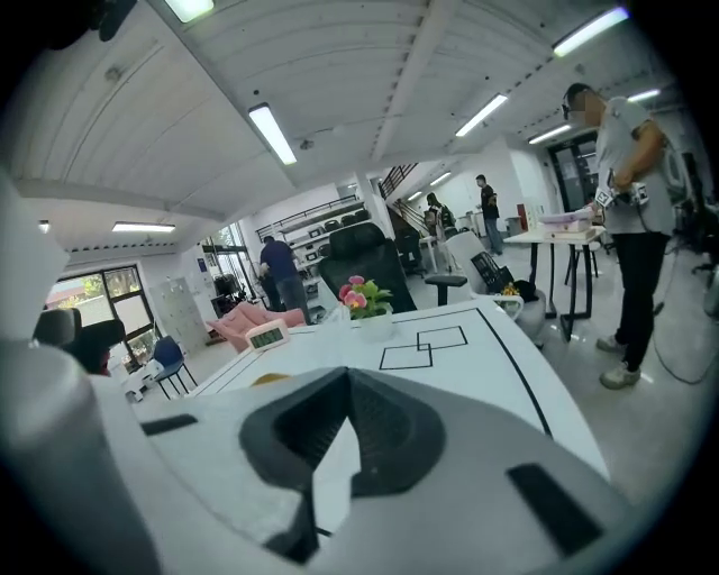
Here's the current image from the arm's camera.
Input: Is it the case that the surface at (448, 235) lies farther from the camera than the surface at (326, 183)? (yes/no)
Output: No
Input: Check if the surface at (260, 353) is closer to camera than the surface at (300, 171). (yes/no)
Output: Yes
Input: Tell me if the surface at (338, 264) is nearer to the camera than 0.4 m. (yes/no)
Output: No
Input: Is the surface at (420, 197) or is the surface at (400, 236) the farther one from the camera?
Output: It would be the surface at (420, 197).
